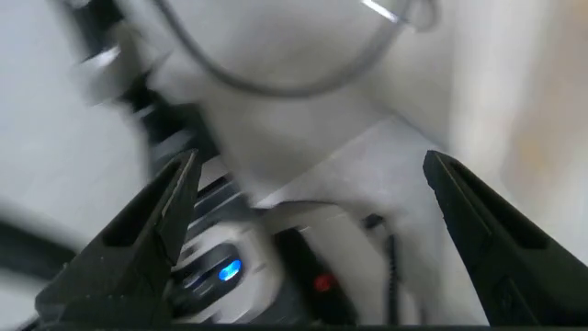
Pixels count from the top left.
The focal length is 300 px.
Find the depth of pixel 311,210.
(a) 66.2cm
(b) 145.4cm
a

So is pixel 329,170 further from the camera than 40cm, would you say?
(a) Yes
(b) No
a

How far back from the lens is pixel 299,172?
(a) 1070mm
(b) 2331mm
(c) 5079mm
a

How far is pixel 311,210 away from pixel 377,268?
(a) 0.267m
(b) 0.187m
b

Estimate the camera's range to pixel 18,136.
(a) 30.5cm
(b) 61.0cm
b

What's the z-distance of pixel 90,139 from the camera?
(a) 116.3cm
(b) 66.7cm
b

